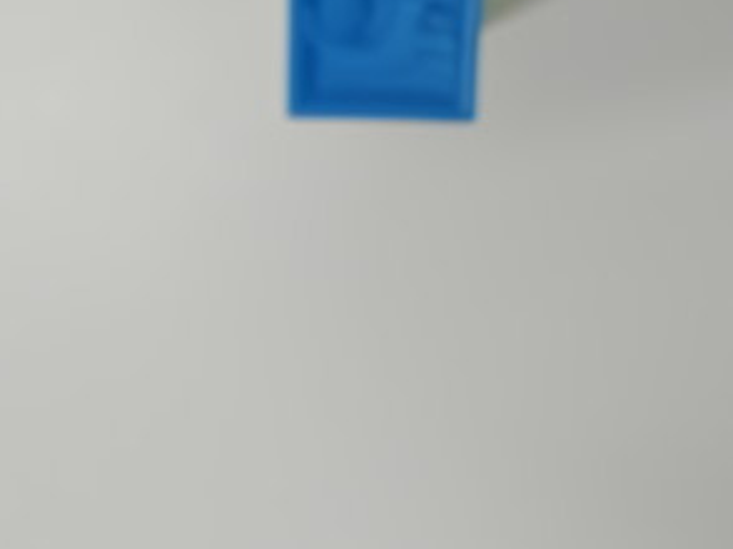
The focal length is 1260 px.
measured depth of pixel <432, 290>: 48.1 cm
measured depth of pixel <609, 405>: 49.7 cm
measured depth of pixel <372, 225>: 47.2 cm
measured depth of pixel <499, 547>: 52.2 cm
measured depth of pixel <457, 173>: 46.4 cm
